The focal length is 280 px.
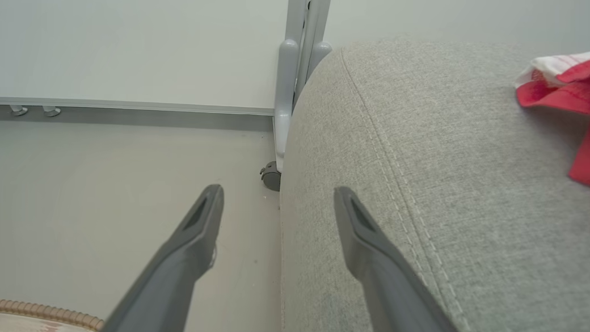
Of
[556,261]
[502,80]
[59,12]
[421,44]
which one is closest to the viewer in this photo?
[556,261]

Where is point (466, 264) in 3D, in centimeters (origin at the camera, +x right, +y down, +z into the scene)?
(7.0, 4.1, 12.0)

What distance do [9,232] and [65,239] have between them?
0.345 ft

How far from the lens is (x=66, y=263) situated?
1.320 feet

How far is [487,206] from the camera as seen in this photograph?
135 mm

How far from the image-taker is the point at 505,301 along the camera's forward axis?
0.352 feet

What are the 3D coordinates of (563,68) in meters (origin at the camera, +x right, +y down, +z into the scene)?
(0.154, -0.056, 0.169)

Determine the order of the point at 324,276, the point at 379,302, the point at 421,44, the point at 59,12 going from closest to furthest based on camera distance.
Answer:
the point at 379,302
the point at 324,276
the point at 421,44
the point at 59,12

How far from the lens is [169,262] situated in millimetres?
71

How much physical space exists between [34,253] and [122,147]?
0.28 m

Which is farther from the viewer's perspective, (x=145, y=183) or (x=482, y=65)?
(x=145, y=183)

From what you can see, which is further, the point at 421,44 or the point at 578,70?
the point at 421,44

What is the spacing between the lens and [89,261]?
0.41 metres

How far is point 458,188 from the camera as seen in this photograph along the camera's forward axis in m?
0.14

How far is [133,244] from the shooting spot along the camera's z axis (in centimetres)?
44.3

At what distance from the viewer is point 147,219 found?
48.1 centimetres

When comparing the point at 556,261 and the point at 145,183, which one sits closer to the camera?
the point at 556,261

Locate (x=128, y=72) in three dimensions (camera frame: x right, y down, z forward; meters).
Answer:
(-0.357, -0.202, 0.565)

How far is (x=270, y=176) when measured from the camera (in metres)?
0.56

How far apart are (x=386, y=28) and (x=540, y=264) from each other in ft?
1.81

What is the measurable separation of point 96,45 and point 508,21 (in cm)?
82.3

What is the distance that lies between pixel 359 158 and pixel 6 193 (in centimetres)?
66.8

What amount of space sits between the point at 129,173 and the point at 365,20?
56.6 centimetres
